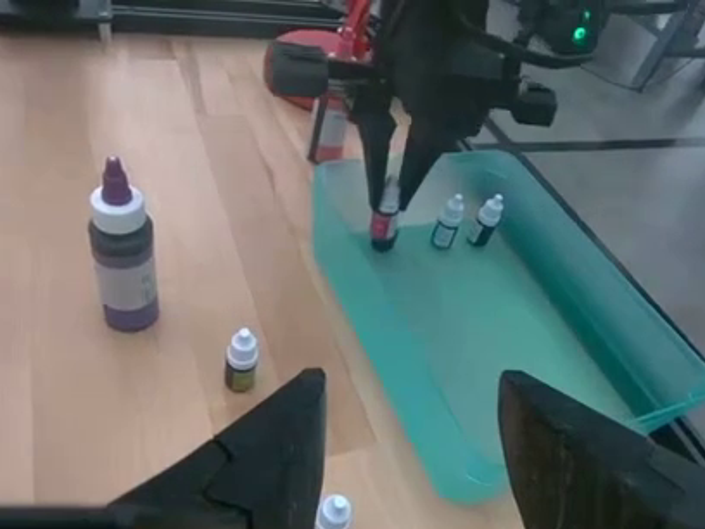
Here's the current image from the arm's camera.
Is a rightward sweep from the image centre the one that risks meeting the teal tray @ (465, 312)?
yes

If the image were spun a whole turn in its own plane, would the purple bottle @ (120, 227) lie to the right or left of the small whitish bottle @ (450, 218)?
left

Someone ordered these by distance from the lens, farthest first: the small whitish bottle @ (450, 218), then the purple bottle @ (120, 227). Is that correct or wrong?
correct

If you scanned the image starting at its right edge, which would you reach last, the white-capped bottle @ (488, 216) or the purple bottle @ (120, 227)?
the purple bottle

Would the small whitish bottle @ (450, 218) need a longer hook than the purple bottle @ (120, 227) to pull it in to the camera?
yes

